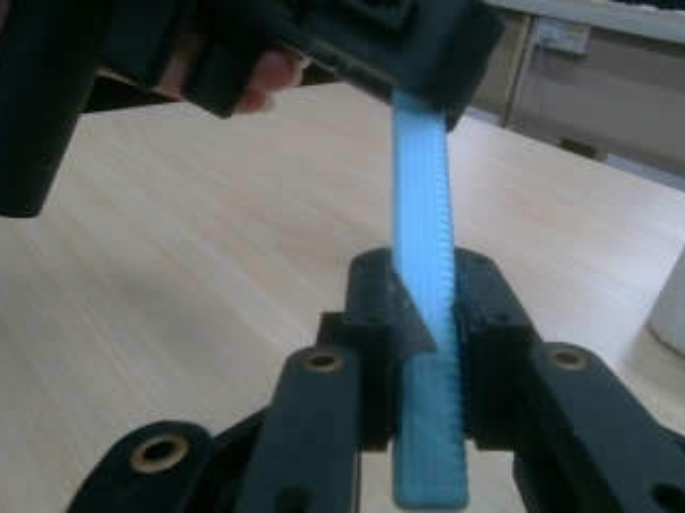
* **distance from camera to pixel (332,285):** 25.3 centimeters
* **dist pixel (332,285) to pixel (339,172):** 14.9 centimeters
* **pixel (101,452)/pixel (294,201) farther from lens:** Pixel (294,201)
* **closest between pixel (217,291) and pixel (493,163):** Pixel (217,291)
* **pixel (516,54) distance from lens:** 152.2 centimeters
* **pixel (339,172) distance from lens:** 37.6 centimeters
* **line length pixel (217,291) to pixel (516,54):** 159.7 centimeters
